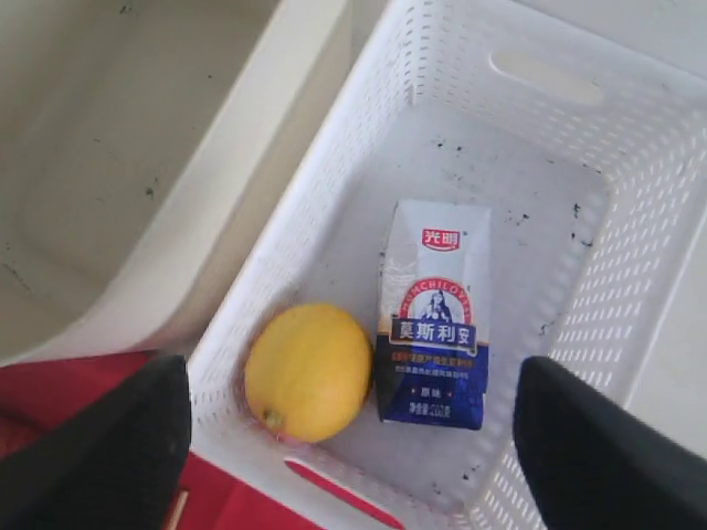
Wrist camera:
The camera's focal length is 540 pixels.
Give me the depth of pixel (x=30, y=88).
0.308 meters.

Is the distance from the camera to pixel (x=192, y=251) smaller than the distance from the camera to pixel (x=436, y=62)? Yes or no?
Yes.

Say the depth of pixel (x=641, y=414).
0.277 meters.

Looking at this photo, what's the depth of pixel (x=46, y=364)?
0.283 meters.

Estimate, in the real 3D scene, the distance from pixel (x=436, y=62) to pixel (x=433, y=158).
0.052 meters.

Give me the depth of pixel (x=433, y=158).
0.303 meters.

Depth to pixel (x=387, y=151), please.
0.306 meters.

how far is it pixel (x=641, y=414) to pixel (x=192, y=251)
0.234 meters.

